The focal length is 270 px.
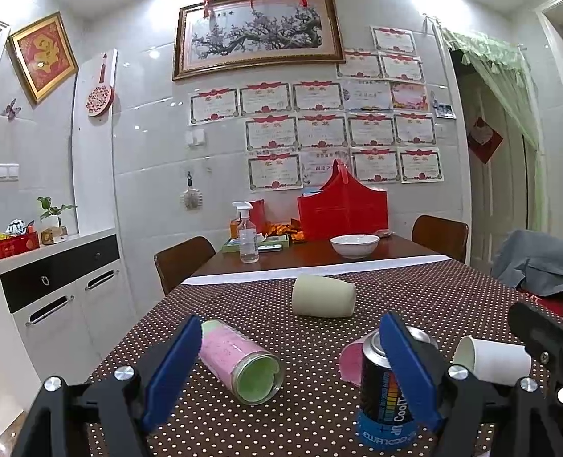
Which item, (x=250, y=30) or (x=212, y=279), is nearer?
(x=212, y=279)

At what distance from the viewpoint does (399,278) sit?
0.647 meters

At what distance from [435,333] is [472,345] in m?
0.165

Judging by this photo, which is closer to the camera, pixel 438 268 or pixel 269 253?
pixel 438 268

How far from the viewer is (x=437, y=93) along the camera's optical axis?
4.395 ft

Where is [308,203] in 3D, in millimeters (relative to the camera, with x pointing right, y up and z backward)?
(123, 114, -1247)

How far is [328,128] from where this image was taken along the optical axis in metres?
1.389

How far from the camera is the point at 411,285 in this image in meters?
0.584

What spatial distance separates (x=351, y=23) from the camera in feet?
4.241

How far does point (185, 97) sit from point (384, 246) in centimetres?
130.1

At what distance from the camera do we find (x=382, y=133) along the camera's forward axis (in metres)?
1.386

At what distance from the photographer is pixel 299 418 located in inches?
9.73

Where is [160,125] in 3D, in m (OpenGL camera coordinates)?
(-0.694, 0.598, -1.393)

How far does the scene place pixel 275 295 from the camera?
624 millimetres

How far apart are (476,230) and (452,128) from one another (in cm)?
129.4

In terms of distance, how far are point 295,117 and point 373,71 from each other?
1.836 ft

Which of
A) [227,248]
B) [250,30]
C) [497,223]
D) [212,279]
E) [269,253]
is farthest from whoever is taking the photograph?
[497,223]
